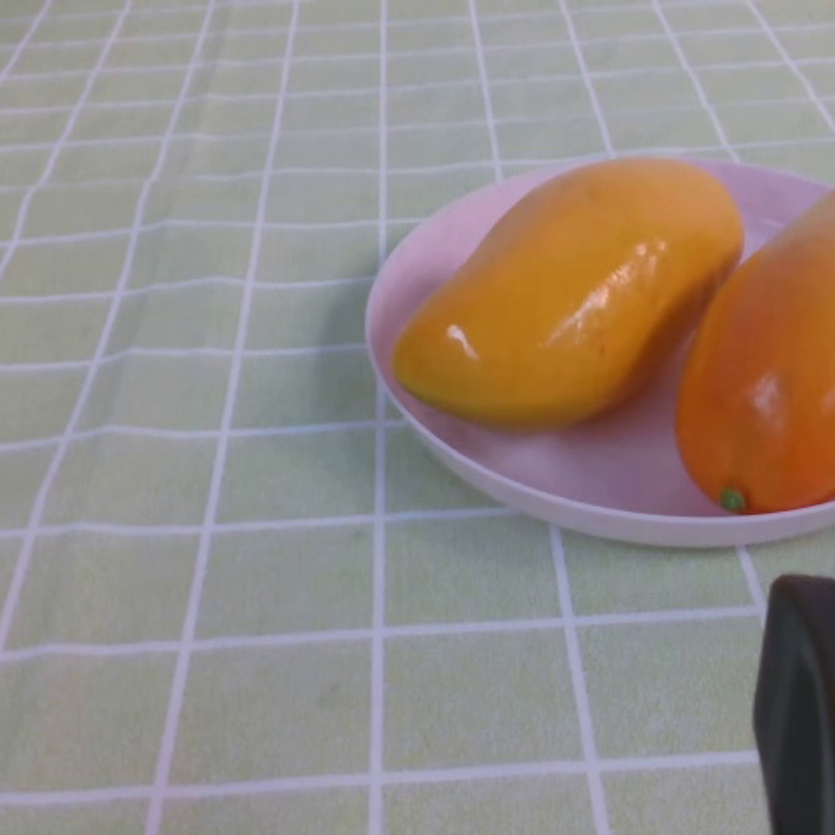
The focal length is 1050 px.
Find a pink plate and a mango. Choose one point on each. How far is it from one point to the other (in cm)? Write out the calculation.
Pink plate: at (609, 477), depth ~ 29.0 cm
Mango: at (597, 273), depth ~ 27.8 cm
Gap across the image ~ 5.5 cm
Depth gap = 29.0 - 27.8 = 1.2 cm
Total distance = sqrt(gap across the image**2 + depth gap**2) = sqrt(5.5**2 + 1.2**2) = 5.6 cm
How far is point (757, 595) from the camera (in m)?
0.259
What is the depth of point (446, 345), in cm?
27.5
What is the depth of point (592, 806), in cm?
22.1
